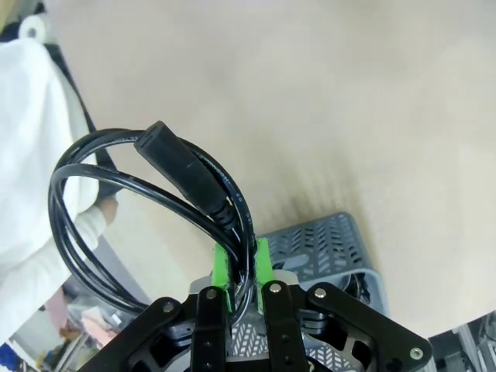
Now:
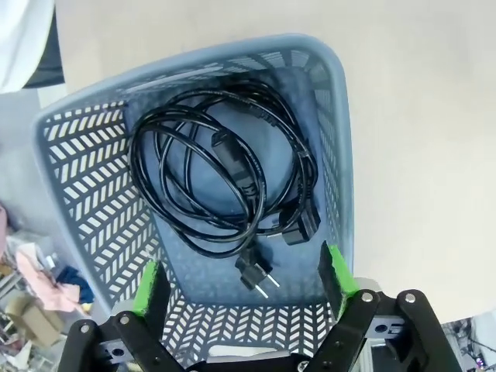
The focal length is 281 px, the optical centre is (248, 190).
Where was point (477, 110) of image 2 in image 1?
[467, 200]
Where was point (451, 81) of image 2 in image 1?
[447, 190]
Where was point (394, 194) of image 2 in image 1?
[414, 266]
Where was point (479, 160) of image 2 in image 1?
[471, 228]
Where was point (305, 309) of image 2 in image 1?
hidden
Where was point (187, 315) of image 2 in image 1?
hidden
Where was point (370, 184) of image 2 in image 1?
[398, 264]
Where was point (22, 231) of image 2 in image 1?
[80, 296]
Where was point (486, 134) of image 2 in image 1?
[475, 212]
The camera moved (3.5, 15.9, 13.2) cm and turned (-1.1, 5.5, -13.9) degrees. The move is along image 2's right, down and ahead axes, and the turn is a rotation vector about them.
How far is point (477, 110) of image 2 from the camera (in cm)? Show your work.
Same point in image 1: (467, 200)
Lens distortion: too large to triangulate
Estimated depth ≈ 20.9 cm
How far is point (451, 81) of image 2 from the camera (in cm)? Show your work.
Same point in image 1: (447, 190)
Lens distortion: too large to triangulate
Estimated depth ≈ 20.6 cm
